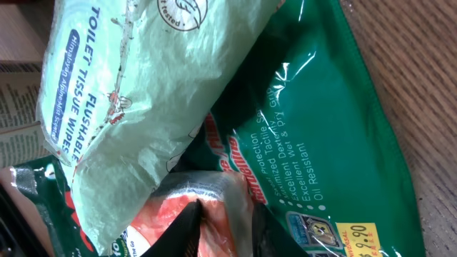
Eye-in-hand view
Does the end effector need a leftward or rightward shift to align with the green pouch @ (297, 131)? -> right
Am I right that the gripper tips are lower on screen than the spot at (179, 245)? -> no
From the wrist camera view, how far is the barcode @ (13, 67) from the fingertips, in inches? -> 6.0 inches
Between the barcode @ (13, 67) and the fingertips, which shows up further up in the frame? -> the barcode @ (13, 67)
